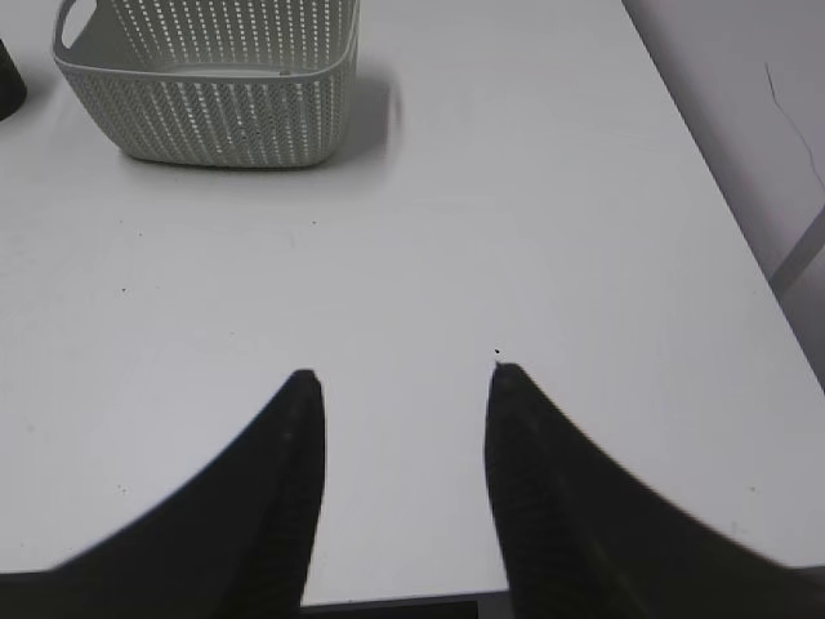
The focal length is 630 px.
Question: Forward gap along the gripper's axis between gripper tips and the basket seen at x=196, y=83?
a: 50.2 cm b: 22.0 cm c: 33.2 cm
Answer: c

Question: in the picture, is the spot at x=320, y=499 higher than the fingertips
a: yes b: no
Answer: b

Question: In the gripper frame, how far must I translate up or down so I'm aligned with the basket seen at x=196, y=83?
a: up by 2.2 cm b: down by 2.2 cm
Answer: a

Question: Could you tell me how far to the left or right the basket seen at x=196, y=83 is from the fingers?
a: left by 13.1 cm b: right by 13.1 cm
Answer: a

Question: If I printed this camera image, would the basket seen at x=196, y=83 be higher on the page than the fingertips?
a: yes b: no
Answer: a

